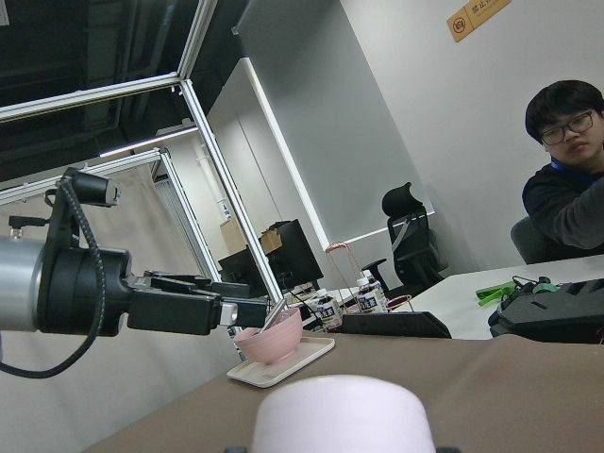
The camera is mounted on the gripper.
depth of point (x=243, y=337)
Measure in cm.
About 121.6 centimeters
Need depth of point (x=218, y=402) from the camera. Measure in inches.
About 40.8 inches
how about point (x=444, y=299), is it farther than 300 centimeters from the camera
No
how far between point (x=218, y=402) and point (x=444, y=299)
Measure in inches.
About 31.5 inches
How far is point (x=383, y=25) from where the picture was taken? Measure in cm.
About 312.7 centimeters
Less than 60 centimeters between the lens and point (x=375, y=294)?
No
